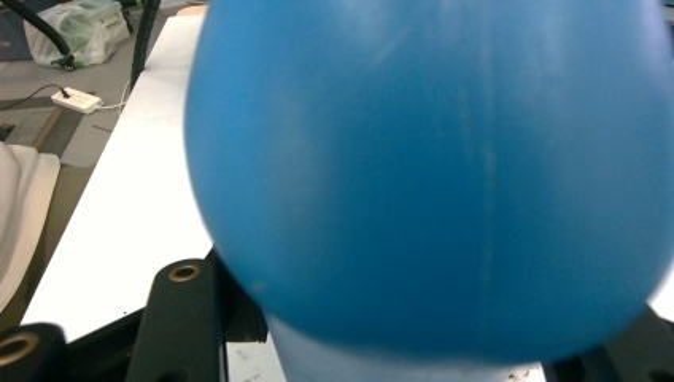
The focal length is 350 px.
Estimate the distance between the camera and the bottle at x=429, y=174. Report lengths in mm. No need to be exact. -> 49 millimetres
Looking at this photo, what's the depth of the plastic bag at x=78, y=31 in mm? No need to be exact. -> 1669 millimetres
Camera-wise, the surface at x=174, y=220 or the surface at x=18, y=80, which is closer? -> the surface at x=174, y=220
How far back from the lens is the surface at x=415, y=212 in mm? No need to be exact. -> 50 millimetres
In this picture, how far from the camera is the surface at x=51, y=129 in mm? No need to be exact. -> 1336 millimetres
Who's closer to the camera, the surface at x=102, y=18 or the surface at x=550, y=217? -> the surface at x=550, y=217
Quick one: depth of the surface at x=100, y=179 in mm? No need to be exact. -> 253 millimetres
